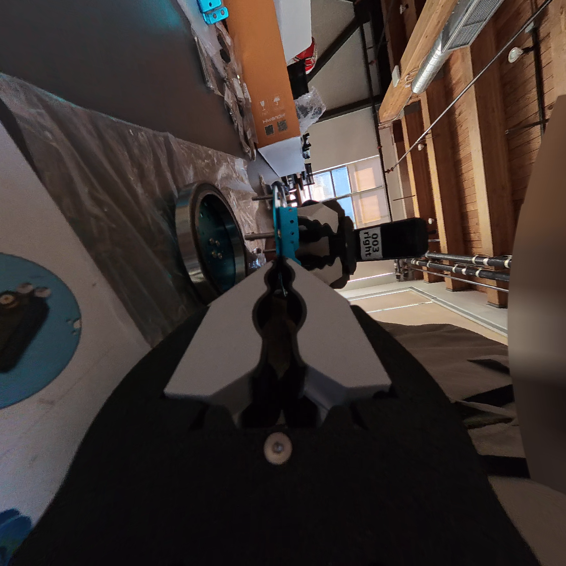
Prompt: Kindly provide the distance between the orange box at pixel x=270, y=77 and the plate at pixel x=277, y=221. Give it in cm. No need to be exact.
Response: 42

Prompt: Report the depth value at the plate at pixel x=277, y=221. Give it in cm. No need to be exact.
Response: 15

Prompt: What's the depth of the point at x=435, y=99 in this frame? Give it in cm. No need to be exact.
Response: 412

